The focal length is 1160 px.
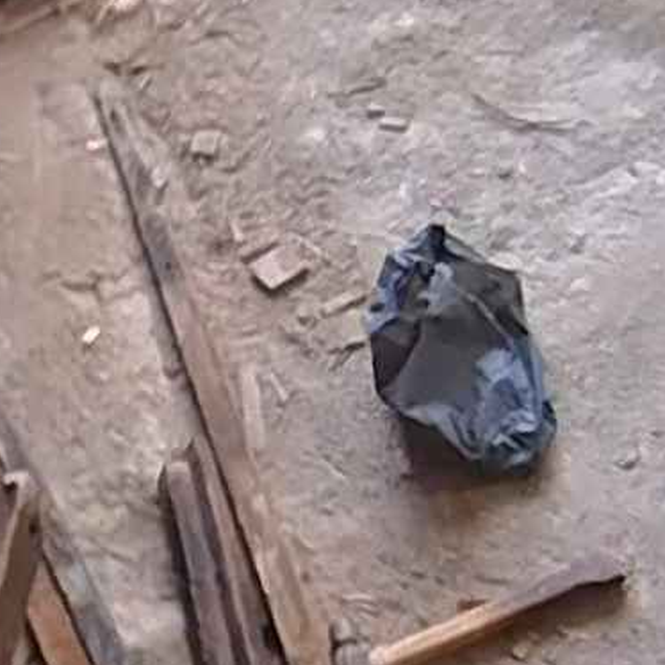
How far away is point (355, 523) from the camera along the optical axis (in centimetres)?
104.3

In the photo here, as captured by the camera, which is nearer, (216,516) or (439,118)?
(216,516)

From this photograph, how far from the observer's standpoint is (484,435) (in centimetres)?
102.1

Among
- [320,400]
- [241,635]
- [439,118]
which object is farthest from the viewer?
[439,118]

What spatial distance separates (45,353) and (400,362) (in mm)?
380

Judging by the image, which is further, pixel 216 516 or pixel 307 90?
pixel 307 90

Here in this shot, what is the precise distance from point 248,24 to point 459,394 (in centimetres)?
70.1

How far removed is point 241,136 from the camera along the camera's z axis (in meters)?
1.381

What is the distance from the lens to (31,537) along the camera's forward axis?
54.7cm

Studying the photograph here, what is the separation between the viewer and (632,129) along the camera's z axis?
1.280 meters

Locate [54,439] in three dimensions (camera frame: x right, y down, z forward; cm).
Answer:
(-26.0, 10.0, 112.0)

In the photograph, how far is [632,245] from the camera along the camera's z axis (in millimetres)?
1171

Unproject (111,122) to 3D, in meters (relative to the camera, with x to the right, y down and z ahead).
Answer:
(-0.263, -0.253, 1.412)

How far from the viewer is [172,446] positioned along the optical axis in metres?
1.100

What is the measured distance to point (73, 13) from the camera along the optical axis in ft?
5.091

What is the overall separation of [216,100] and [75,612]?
68.4 cm

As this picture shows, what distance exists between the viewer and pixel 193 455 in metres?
1.079

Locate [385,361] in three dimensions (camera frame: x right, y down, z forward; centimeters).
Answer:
(4.8, 2.5, 102.5)

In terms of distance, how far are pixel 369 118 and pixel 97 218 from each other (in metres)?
0.332

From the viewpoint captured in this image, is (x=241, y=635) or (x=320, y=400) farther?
(x=320, y=400)

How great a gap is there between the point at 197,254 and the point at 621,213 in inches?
18.02

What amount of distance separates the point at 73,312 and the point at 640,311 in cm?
57.5

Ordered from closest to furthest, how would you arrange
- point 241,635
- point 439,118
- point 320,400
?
point 241,635
point 320,400
point 439,118
